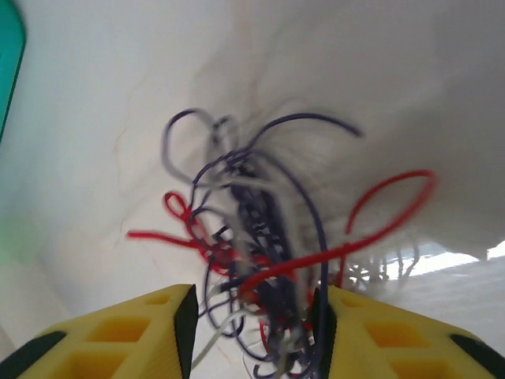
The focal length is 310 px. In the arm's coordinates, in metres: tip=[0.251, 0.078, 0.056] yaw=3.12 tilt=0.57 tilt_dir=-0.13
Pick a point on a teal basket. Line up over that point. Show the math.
Teal basket: at (14, 50)
Going straight down, the gripper lands at: (306, 243)
Offset right in the picture ≈ -0.198 m
Offset up in the picture ≈ 0.071 m
Picture right, in the arm's axes = (cos(yaw), sin(yaw)) = (cos(3.12), sin(3.12)) = (-1.000, 0.022)
Picture up, in the arm's axes = (-sin(yaw), cos(yaw)) = (-0.022, -1.000)
Move = offset right × picture right + offset up × picture up = -0.198 × (-1.000, 0.022) + 0.071 × (-0.022, -1.000) = (0.196, -0.075) m
Target = tip + move = (0.251, 0.078) + (0.196, -0.075) = (0.447, 0.003) m
Distance to move = √(0.196² + (-0.075)²) = 0.210 m
Lined up to begin with (within 0.02 m)? 0.210 ≥ 0.02, so no
